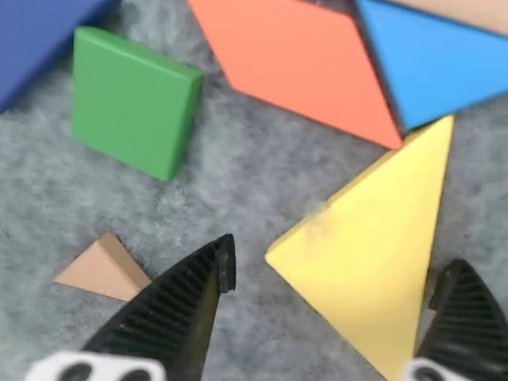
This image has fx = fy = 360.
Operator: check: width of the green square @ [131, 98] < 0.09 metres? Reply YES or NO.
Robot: YES
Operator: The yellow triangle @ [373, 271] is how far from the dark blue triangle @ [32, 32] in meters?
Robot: 0.126 metres
